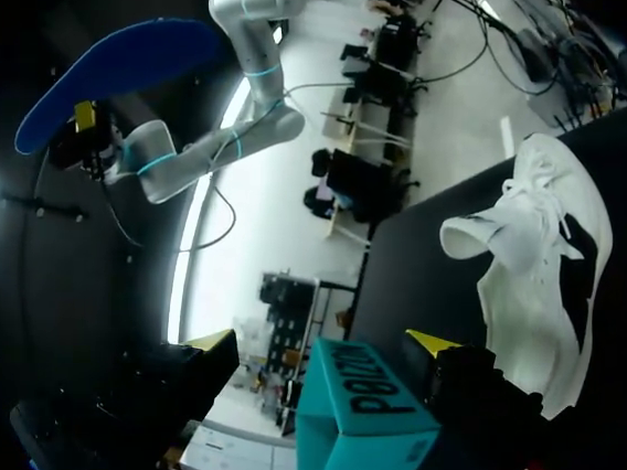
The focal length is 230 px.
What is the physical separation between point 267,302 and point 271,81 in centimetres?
255.7

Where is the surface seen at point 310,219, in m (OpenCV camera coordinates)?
(-0.038, -0.218, 3.174)

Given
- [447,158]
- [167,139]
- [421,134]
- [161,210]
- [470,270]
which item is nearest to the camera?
[470,270]

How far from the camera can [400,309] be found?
19.21 inches

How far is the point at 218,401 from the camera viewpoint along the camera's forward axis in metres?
2.793

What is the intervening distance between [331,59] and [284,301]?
164.35 inches

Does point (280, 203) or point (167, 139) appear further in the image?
point (280, 203)

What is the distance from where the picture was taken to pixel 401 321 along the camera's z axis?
46.5 cm

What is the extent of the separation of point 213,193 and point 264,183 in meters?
0.772

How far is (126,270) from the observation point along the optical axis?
94.45 inches

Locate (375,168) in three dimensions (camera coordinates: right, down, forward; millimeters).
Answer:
(651, -708, 2330)

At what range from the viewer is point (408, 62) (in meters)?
3.032

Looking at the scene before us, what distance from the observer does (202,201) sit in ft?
9.510

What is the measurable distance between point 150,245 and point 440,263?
3.480 m

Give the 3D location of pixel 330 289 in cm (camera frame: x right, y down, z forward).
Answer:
(22.8, 73.1, 306.0)

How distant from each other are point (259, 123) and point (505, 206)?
1.800ft

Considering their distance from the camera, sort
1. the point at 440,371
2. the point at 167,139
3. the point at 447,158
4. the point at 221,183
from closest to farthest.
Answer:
the point at 440,371 → the point at 167,139 → the point at 447,158 → the point at 221,183

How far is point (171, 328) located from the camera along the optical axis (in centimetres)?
252.7

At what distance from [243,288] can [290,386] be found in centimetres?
149.0

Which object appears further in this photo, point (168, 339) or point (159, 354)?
point (168, 339)

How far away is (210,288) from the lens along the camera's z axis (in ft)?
9.960

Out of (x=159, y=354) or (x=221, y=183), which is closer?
(x=159, y=354)

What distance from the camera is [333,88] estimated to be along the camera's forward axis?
3.370 metres
